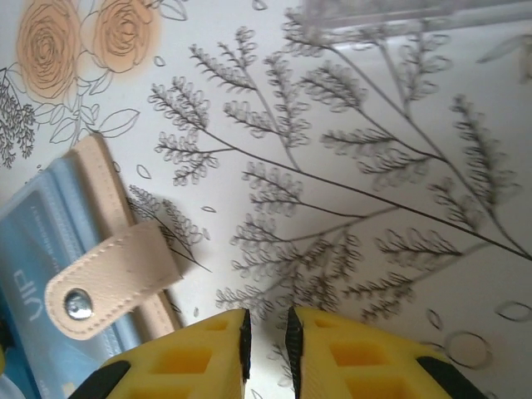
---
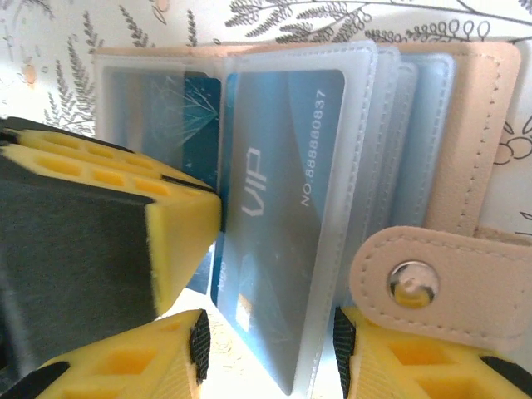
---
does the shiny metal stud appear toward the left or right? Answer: right
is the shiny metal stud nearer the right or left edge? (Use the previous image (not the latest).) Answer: left
